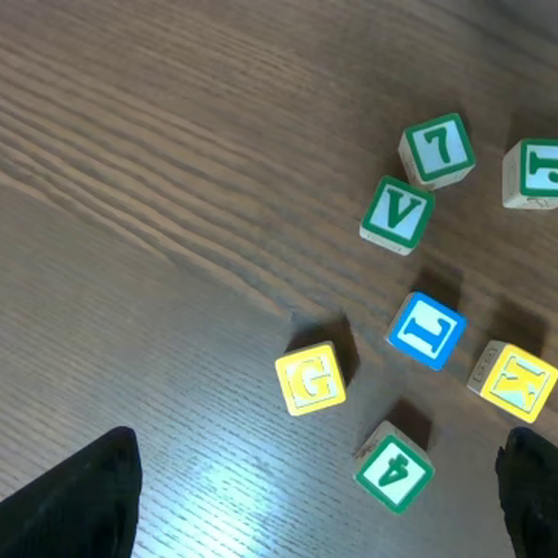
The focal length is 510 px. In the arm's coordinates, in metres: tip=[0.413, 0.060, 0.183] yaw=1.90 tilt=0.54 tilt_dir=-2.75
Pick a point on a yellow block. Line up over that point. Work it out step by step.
Yellow block: pixel (309, 374)
Spot straight below the gripper: (324, 373)
Offset right in the picture ≈ -0.008 m
Offset up in the picture ≈ -0.001 m
Picture right, in the arm's axes = (cos(yaw), sin(yaw)) = (cos(1.90), sin(1.90)) = (-0.323, 0.946)
Picture up, in the arm's axes = (-sin(yaw), cos(yaw)) = (-0.946, -0.323)
Move = offset right · picture right + offset up · picture up = -0.008 · (-0.323, 0.946) + (-0.001) · (-0.946, -0.323) = (0.004, -0.007) m
New position = tip + move = (0.413, 0.060) + (0.004, -0.007) = (0.417, 0.053) m
Distance to move = √(0.004² + (-0.007)²) = 0.008 m
Already lined up (within 0.02 m)? 0.008 < 0.02, so yes
